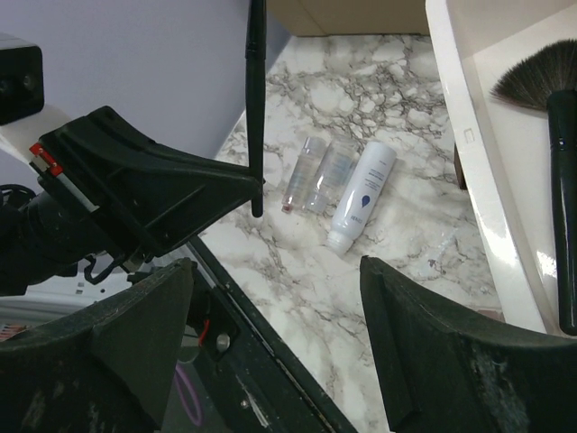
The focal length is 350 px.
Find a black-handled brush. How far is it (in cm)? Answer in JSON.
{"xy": [542, 83], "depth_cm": 23.3}
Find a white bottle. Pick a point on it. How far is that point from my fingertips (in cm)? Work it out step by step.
Where the fingertips would meet: at (277, 265), depth ≈ 14.9 cm
White bottle: at (355, 207), depth ≈ 45.9 cm
Forward = object depth - fingertip depth = 45.9 - 14.9 = 31.0 cm
Right of the fingertips ≈ 8.9 cm
Down from the fingertips ≈ -3.5 cm
Straight-line distance = √(forward² + right² + down²) = √(31.0² + 8.9² + (-3.5)²) = 32.4 cm
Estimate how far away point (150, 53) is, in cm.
65.4
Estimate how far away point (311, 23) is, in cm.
64.4
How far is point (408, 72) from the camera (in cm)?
52.3
